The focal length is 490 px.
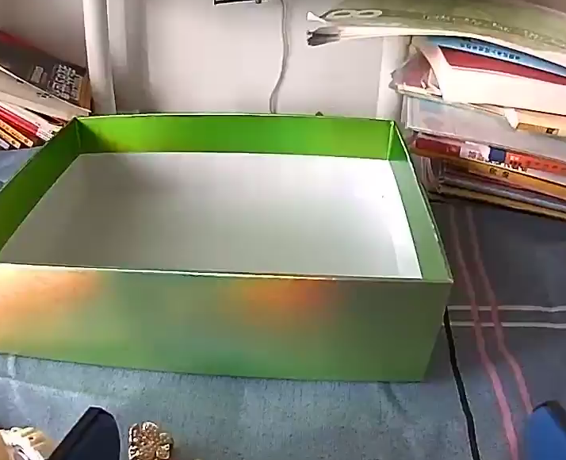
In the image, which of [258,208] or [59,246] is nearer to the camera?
[59,246]

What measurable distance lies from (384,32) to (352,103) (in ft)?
0.991

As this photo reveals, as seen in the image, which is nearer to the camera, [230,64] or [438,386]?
[438,386]

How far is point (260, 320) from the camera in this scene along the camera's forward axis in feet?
0.761

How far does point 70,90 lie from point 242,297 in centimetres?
44.5

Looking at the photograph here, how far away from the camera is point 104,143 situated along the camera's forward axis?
404mm

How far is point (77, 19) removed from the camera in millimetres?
576

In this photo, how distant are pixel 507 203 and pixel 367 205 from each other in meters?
0.121

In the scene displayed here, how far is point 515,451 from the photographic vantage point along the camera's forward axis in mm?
209

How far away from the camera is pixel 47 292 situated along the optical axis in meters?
0.230

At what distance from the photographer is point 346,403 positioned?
0.246m

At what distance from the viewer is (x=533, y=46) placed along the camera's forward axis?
27.7 cm

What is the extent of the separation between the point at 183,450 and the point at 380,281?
12.7 centimetres

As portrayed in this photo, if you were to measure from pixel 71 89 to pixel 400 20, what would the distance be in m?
0.410

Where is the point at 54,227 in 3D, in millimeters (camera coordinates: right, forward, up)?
(-182, 358, 5)

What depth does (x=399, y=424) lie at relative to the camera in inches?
9.16

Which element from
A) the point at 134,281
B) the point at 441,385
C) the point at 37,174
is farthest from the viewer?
the point at 37,174

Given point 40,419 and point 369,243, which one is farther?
point 369,243

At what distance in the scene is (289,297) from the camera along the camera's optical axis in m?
0.223

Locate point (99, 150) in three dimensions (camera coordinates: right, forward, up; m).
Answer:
(-0.163, 0.408, 0.072)

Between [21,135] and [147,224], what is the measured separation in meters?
0.250

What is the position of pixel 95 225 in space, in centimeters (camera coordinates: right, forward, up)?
(-15.4, 37.9, 0.5)

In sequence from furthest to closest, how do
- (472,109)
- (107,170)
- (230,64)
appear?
(230,64) > (107,170) > (472,109)
